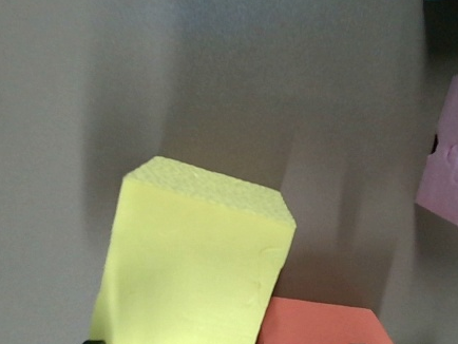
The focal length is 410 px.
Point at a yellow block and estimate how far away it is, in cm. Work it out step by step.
Location: (201, 237)
Endpoints: (110, 246), (272, 287)
Size in the image = √((272 - 110)² + (287 - 246)²) = 167 px
Physical size ≈ 5.7 cm
Depth = focal length × physical size / size in the image = 410 × 5.7 / 167 = 14.0 cm
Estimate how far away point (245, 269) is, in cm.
14.1
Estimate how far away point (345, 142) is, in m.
0.19
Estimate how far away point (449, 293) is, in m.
0.21
